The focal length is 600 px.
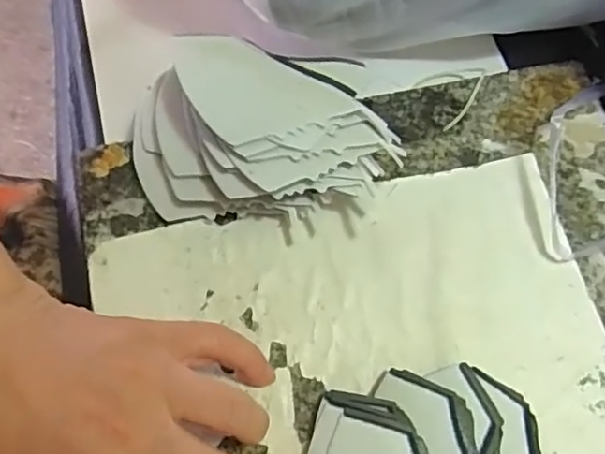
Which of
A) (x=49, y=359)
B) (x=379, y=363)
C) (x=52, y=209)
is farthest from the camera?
(x=52, y=209)

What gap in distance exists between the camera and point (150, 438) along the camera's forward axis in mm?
226

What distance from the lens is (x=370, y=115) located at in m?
0.307

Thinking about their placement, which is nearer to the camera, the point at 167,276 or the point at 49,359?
the point at 49,359

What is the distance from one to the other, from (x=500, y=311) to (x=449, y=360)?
0.038 metres

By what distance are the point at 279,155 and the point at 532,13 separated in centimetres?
18.3

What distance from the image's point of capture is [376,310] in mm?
306

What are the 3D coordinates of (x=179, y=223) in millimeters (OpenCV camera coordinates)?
(-65, -1, 323)

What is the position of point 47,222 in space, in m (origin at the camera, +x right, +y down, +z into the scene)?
(-0.192, -0.003, 0.461)

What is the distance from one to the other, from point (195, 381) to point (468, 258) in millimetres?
157

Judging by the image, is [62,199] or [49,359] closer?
[49,359]

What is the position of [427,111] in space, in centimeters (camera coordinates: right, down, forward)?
(7.2, -6.5, 34.8)

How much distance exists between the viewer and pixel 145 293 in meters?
0.311

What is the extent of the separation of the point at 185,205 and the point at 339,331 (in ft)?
0.337

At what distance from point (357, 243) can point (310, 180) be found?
0.153ft

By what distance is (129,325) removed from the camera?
25.9 centimetres

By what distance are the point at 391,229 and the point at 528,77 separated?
5.04 inches

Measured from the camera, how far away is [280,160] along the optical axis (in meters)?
0.294

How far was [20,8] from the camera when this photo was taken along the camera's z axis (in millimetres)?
1347

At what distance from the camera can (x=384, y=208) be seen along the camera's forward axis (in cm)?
32.5

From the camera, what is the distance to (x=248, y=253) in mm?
319

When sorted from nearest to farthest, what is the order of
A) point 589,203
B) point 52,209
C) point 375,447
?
point 375,447, point 589,203, point 52,209

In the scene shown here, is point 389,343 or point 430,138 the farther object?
point 430,138
